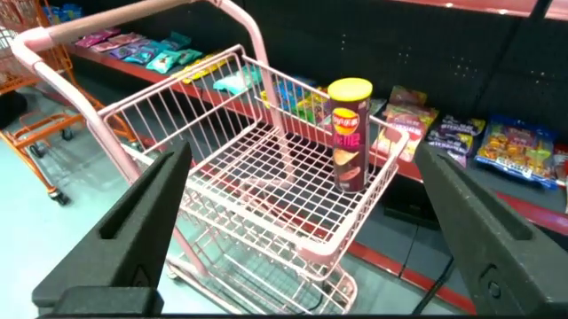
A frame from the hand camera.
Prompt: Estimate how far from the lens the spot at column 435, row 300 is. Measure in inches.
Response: 38.0 in from the camera.

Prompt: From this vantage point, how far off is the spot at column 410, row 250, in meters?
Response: That's 1.016 m.

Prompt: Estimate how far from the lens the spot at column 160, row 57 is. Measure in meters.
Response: Close to 1.168 m.

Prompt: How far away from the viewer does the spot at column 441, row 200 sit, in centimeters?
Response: It's roughly 10.9 cm from the lens.

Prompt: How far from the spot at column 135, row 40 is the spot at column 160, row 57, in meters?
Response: Approximately 0.305 m.

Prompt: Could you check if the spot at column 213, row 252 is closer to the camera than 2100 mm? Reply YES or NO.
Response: YES

